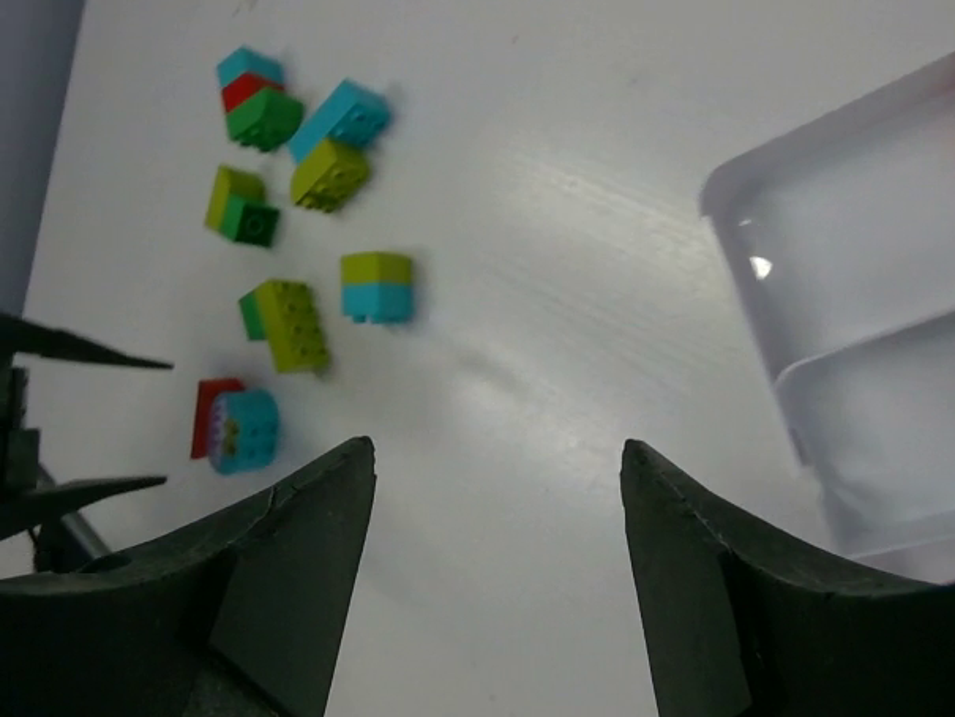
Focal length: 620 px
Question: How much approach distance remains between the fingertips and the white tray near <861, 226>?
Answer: 14.1 centimeters.

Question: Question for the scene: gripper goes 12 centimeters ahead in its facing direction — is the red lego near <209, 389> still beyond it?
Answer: Yes.

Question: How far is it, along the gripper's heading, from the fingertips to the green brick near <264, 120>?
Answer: 32.2 centimeters.

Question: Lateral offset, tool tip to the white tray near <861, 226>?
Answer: Right by 15.4 centimeters.

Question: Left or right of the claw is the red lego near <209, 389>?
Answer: Left.

